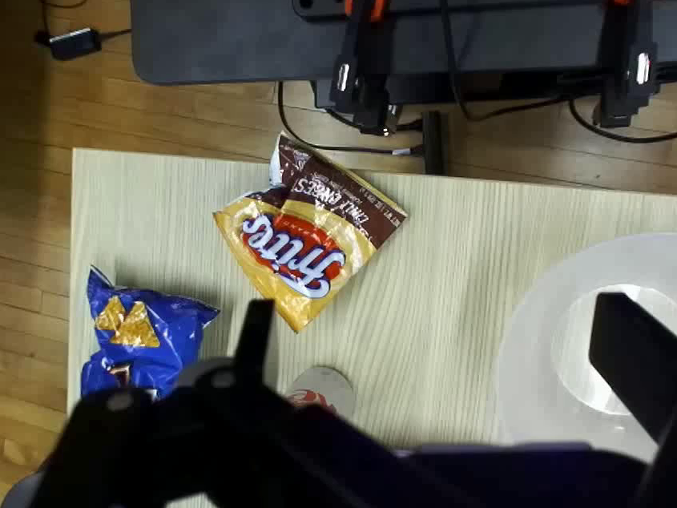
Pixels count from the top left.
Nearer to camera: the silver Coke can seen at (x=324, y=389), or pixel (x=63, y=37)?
the silver Coke can seen at (x=324, y=389)
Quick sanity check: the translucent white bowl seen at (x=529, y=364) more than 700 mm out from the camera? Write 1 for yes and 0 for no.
0
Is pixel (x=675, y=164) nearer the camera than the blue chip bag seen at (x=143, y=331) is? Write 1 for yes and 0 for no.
0
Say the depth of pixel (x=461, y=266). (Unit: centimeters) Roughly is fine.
48 cm
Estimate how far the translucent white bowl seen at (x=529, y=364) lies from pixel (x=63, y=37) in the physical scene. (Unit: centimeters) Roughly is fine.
131 cm
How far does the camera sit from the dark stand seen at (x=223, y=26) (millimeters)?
478 mm
